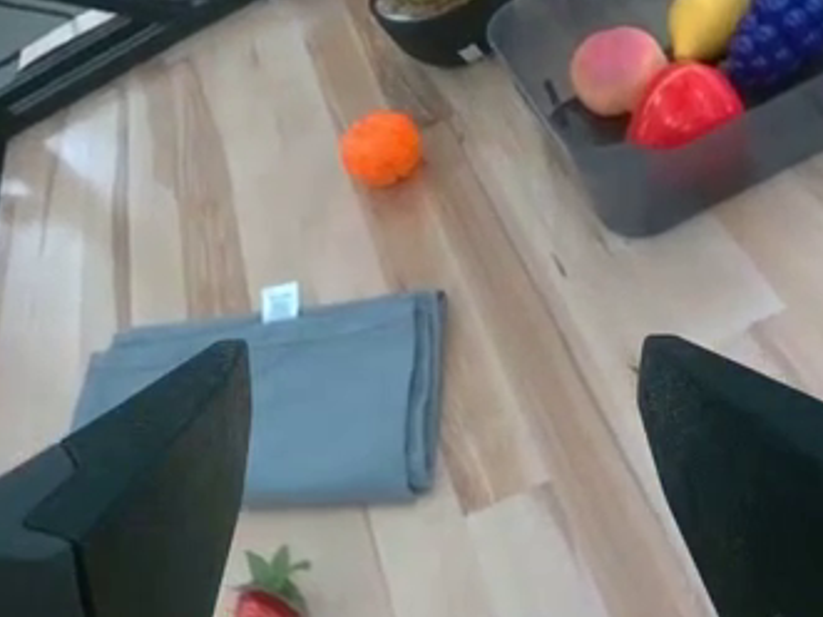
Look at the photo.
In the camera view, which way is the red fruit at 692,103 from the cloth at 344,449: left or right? right
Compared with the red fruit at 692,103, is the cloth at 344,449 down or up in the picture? down
